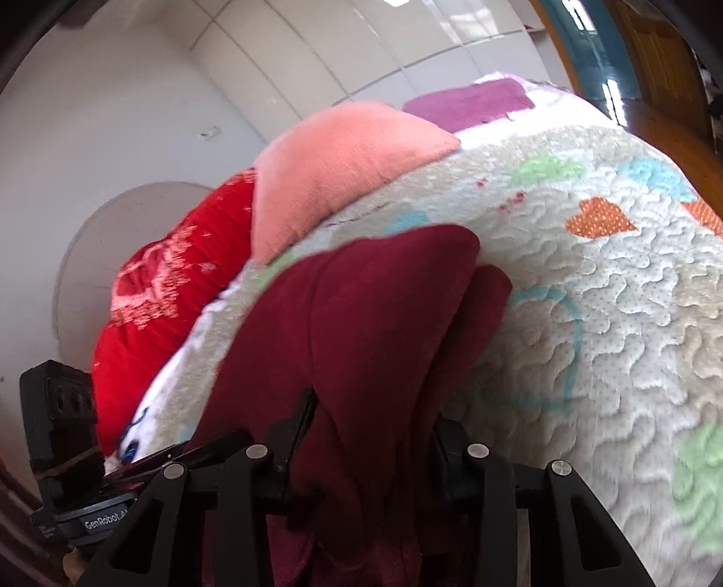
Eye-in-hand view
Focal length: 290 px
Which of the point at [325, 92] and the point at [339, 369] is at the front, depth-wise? point at [339, 369]
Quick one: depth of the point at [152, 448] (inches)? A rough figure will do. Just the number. 13
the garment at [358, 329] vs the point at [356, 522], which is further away garment at [358, 329]
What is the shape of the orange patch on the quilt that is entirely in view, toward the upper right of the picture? A heart
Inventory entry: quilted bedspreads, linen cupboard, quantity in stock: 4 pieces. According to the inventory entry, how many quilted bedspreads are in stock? 4 pieces
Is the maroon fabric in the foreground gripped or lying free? Gripped between the jaws
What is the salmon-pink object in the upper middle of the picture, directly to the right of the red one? It is a pillow.
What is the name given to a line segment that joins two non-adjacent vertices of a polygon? Such a line segment is called a diagonal.
